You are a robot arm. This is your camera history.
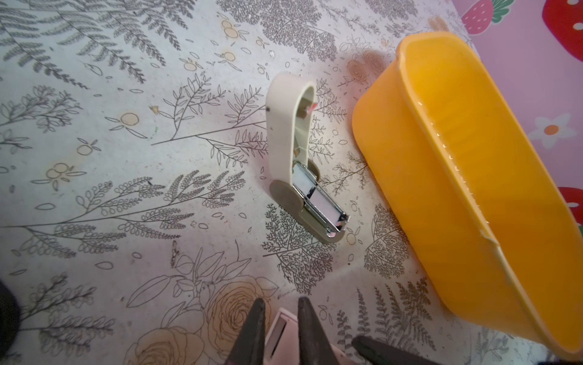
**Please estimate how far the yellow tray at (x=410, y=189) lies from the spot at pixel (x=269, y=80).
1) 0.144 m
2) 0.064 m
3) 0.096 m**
1)

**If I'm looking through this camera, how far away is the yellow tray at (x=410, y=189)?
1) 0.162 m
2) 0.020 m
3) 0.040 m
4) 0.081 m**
1)

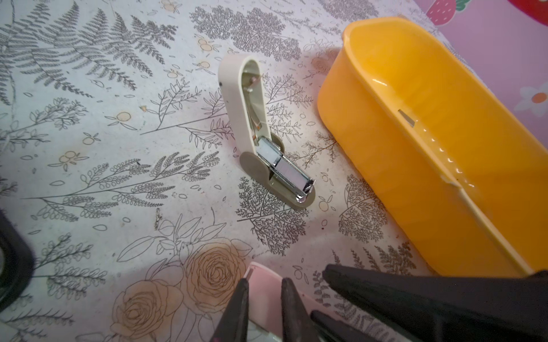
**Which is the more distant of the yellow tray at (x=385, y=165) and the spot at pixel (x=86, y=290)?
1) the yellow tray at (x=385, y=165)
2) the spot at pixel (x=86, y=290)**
1)

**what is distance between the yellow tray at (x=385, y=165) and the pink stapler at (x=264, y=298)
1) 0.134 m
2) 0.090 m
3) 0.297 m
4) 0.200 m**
1)

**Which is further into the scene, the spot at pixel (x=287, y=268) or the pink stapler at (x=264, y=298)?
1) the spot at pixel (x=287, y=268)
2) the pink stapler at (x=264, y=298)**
1)

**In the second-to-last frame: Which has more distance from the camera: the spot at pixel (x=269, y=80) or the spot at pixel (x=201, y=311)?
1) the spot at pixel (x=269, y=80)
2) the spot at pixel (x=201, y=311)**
1)

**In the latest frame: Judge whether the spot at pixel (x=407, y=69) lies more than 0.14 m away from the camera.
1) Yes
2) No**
1)

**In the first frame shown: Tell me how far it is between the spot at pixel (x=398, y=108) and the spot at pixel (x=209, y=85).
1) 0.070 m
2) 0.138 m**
2)

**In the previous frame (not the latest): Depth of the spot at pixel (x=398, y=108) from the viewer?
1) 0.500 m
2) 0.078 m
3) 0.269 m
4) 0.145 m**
4)

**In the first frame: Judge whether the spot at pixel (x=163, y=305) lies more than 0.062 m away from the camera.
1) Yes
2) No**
1)

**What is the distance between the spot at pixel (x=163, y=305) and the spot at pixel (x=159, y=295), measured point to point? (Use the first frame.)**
0.005 m.

